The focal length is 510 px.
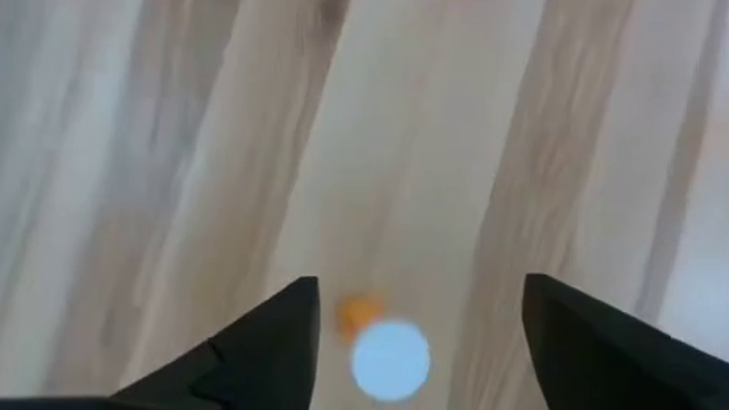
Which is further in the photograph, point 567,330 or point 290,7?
point 290,7

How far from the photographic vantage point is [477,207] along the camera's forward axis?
236 millimetres

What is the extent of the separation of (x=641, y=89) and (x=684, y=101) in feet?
0.09

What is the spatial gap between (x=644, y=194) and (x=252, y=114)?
19.4 centimetres

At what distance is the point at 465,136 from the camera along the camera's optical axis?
9.23 inches

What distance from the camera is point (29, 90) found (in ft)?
0.66

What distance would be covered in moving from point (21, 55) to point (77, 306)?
0.10 meters

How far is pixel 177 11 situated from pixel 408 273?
0.485 ft

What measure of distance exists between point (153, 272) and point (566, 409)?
0.17m

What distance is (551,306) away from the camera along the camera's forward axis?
3.55 inches

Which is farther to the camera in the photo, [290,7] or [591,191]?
[591,191]

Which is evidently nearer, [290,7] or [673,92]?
[290,7]

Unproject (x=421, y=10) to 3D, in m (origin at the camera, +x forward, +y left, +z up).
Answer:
(0.230, -0.026, 0.088)

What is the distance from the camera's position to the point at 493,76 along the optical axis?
0.24m

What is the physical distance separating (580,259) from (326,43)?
15.7cm

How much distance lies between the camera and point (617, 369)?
71 millimetres

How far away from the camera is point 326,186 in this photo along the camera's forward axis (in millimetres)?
223

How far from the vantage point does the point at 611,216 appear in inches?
9.80

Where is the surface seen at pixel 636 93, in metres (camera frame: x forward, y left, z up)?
(0.251, -0.136, 0.055)

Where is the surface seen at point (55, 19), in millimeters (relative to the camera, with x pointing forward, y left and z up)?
(202, 121, 73)

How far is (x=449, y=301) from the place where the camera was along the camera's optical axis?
0.23 metres

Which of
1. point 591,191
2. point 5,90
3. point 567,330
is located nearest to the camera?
point 567,330

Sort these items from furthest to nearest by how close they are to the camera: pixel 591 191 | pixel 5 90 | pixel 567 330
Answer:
pixel 591 191 > pixel 5 90 > pixel 567 330
